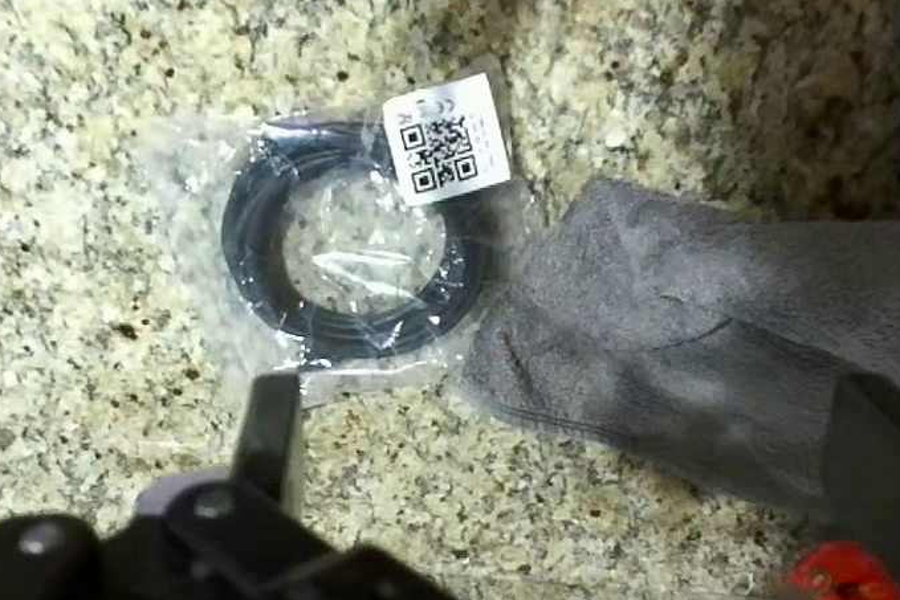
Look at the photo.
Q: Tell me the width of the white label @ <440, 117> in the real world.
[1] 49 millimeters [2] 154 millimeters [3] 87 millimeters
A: 1
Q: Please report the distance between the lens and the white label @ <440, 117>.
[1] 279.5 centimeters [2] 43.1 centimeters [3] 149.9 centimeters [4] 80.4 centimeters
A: 2
